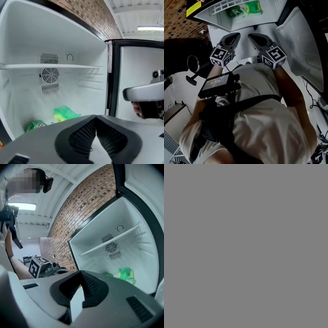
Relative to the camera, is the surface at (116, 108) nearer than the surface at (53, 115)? yes
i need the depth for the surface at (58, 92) The depth is 39.6cm.
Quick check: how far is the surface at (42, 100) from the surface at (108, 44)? roughly 41.2cm
